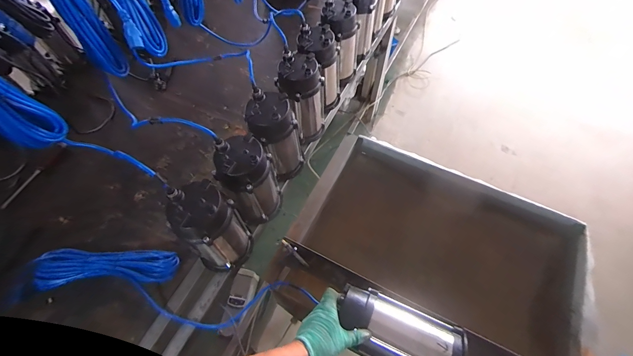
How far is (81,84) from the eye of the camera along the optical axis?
1025mm

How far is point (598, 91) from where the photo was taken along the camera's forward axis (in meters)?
1.888

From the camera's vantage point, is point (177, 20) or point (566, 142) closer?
point (177, 20)

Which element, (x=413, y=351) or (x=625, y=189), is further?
(x=625, y=189)

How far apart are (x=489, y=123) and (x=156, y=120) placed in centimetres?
197.0

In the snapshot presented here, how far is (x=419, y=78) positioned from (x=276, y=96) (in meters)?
1.740

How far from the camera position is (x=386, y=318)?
58.6 cm

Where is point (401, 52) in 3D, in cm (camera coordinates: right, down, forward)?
(67.6, -99.0, 229.5)

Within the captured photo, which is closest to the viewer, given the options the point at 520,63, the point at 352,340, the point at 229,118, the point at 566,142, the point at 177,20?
the point at 352,340

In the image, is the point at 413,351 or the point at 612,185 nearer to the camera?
the point at 413,351

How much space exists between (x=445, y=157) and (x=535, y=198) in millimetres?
537

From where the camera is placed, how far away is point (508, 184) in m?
1.757

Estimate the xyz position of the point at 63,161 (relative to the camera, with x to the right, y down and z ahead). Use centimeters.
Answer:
(-82.7, -5.3, 94.6)

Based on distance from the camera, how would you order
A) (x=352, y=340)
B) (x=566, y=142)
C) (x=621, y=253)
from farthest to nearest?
(x=566, y=142)
(x=621, y=253)
(x=352, y=340)

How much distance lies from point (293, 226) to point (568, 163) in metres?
1.730

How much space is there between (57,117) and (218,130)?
0.444 metres

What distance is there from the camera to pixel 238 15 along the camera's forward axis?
4.946 ft

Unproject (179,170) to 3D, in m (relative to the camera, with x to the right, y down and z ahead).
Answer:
(-0.444, -0.024, 0.938)

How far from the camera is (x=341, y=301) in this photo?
61.2cm

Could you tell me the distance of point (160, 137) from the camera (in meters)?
0.975

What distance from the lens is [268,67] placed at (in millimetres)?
1207

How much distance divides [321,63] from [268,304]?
1089 millimetres

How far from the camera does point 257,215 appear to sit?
2.596 feet
